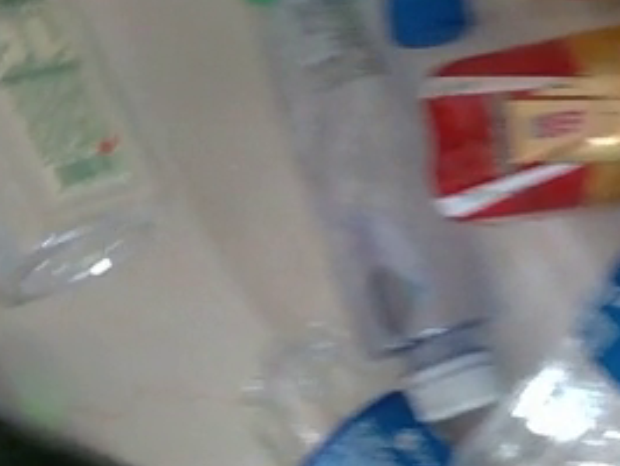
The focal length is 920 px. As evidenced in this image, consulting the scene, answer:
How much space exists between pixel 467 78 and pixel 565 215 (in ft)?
0.23

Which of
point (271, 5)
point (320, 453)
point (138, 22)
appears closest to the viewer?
point (320, 453)

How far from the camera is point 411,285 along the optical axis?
33.4 centimetres

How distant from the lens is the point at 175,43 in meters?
0.47

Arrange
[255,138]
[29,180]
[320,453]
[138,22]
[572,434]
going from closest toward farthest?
[29,180]
[572,434]
[320,453]
[255,138]
[138,22]

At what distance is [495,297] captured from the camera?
363mm

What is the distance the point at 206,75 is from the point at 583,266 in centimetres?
21.1

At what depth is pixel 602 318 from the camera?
280 mm

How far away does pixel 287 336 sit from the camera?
423 mm

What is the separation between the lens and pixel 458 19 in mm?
344

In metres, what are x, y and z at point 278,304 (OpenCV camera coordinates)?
(-0.015, 0.033, 0.426)

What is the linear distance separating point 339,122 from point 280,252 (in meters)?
0.10

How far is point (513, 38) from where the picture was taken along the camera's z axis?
355 millimetres

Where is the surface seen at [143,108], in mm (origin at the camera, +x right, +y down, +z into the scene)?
(-88, -66, 481)

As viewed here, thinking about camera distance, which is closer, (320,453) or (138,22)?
(320,453)

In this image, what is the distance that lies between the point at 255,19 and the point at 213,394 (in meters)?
0.18

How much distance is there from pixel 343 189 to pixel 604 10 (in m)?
0.12

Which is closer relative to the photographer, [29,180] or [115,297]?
[29,180]

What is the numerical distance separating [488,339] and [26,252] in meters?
0.17

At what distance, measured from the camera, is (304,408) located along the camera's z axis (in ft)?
1.16

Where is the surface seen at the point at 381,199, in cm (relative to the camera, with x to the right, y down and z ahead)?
(2.6, -1.3, 34.0)

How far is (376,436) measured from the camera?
33.6 centimetres

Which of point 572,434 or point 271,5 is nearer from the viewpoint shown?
point 572,434
